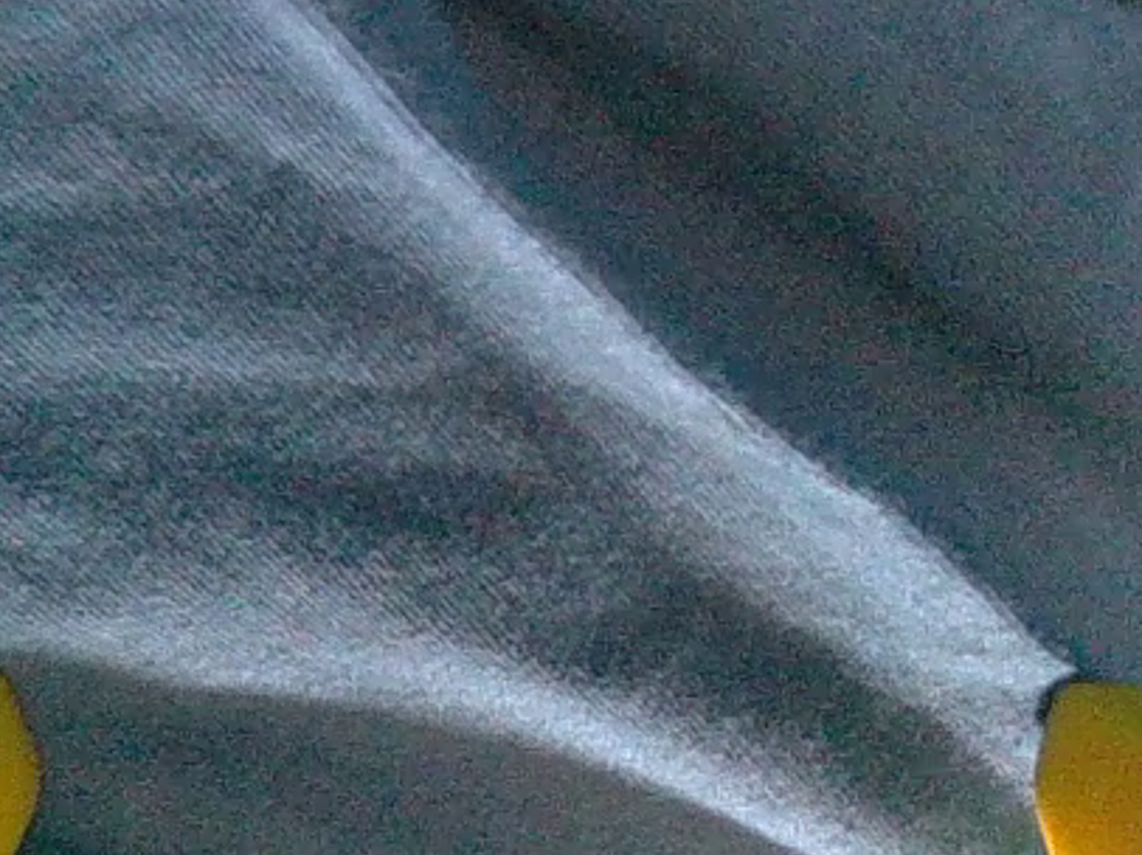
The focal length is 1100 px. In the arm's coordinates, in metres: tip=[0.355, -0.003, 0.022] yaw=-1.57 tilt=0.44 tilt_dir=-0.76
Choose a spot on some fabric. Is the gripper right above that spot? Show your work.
Fabric: pixel (527, 251)
Where the gripper would land: (499, 703)
Gap right in the picture ≈ 0.002 m
Gap up in the picture ≈ 0.041 m
Picture right, in the arm's axes = (cos(yaw), sin(yaw)) = (cos(-1.57), sin(-1.57)) = (0.001, -1.000)
Picture up, in the arm's axes = (-sin(yaw), cos(yaw)) = (1.000, 0.001)
Move = gap right × picture right + gap up × picture up = 0.002 × (0.001, -1.000) + 0.041 × (1.000, 0.001) = (0.041, -0.002) m
Goal = tip + move = (0.355, -0.003) + (0.041, -0.002) = (0.396, -0.005) m
Length of the move = √(0.041² + (-0.002)²) = 0.041 m
Lined up (within 0.02 m)? 0.041 ≥ 0.02, so no
